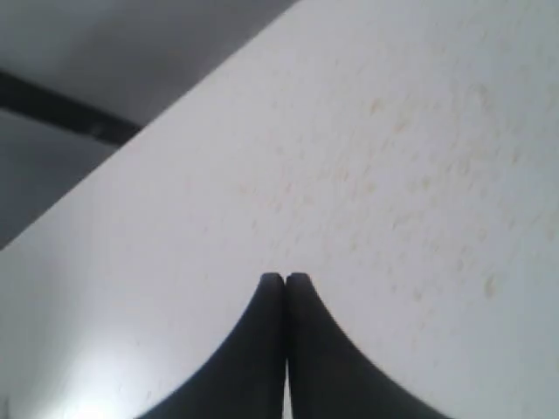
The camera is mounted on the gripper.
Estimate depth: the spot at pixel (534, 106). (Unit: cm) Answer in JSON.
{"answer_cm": 27.7}
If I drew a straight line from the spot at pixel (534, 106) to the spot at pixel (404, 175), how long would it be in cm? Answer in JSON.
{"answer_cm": 9.1}
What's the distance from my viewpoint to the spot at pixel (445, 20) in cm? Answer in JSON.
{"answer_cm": 32.7}
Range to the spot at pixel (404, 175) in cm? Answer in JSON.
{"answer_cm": 31.7}
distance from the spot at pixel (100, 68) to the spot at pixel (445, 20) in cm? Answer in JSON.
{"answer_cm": 77.6}
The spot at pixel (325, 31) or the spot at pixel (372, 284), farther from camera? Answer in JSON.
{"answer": "spot at pixel (325, 31)"}
